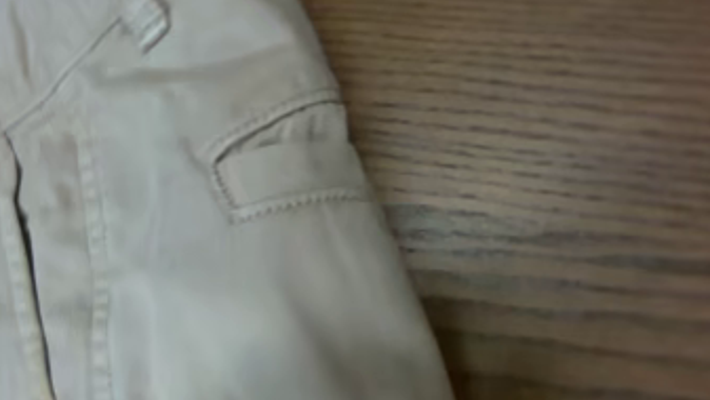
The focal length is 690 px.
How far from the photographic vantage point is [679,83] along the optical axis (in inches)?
8.46

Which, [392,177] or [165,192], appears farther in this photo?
[392,177]

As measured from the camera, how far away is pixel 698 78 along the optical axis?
21.4cm

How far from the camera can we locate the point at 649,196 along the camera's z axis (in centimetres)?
21.1

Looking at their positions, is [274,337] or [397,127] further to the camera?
[397,127]

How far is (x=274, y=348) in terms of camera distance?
166mm

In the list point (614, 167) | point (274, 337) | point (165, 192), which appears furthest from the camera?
point (614, 167)

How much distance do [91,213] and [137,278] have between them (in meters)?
0.033

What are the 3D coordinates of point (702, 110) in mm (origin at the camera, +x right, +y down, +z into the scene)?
(97, -25, 213)

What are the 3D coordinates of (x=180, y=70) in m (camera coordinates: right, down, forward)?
(-0.052, -0.039, 0.199)

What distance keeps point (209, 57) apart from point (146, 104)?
0.024 meters

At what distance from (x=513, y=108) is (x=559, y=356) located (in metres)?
0.075

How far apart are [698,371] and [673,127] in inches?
2.69

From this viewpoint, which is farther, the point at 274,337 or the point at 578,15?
the point at 578,15

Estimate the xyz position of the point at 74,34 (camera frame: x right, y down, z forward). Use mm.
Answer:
(-93, -55, 216)

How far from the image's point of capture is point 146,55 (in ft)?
0.668

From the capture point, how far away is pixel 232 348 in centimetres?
17.0

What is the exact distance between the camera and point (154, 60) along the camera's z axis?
20.3 centimetres

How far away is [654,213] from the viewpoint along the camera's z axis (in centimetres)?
21.0

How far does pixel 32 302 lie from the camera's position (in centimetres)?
20.8

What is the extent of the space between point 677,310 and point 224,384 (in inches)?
5.01

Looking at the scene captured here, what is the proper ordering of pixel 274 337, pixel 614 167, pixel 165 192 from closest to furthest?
pixel 274 337 < pixel 165 192 < pixel 614 167

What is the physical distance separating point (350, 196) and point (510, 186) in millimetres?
58
